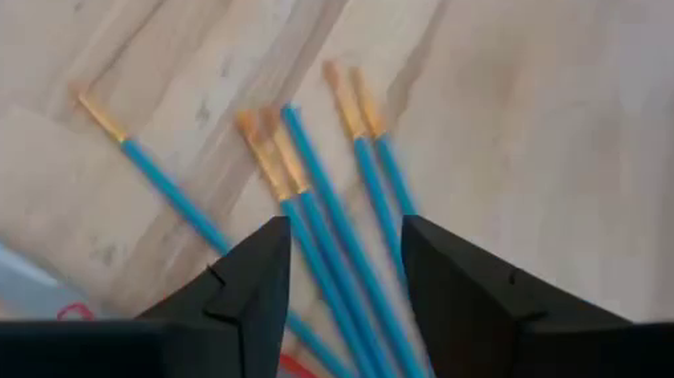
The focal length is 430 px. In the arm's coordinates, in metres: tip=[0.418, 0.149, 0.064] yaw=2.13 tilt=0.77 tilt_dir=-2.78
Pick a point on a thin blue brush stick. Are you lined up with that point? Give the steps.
Thin blue brush stick: at (335, 203)
Spot straight below the gripper: (300, 268)
Gap right in the picture ≈ 0.014 m
Gap up in the picture ≈ 0.026 m
Picture right, in the arm's axes = (cos(yaw), sin(yaw)) = (cos(2.13), sin(2.13)) = (-0.531, 0.848)
Picture up, in the arm's axes = (-sin(yaw), cos(yaw)) = (-0.848, -0.531)
Move = gap right × picture right + gap up × picture up = 0.014 × (-0.531, 0.848) + 0.026 × (-0.848, -0.531) = (-0.029, -0.002) m
New position = tip + move = (0.418, 0.149) + (-0.029, -0.002) = (0.389, 0.147) m
Length of the move = √((-0.029)² + (-0.002)²) = 0.029 m
Lined up (within 0.02 m)? 0.029 ≥ 0.02, so no
